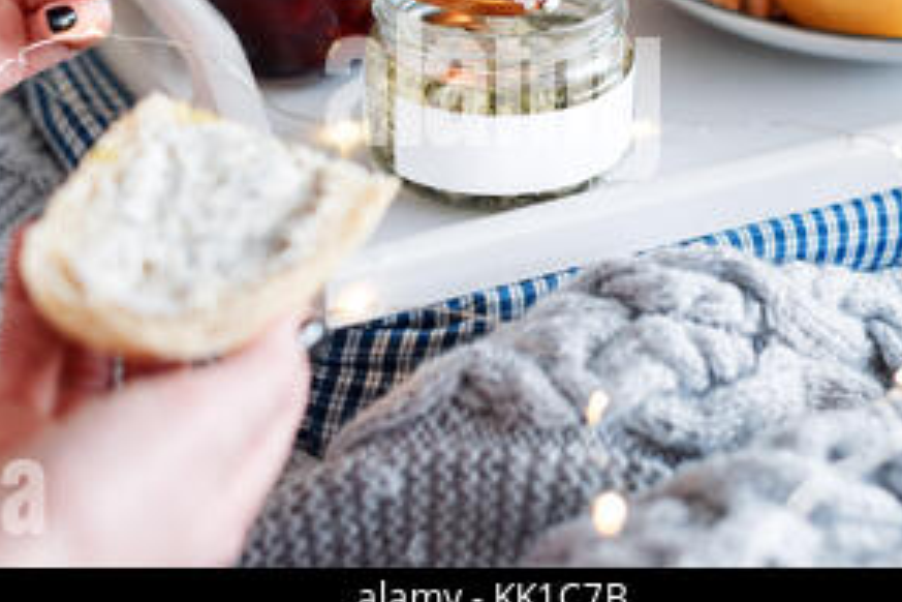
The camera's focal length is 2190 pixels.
The depth at the slice of bread is 56.3 centimeters.
The depth at the glass jar of cream cheese located at (x=503, y=91) is 67.1 centimeters.
Measured end to end, the slice of bread is approximately 9.8 centimeters.
The breadth of the slice of bread is about 6.7 centimeters.
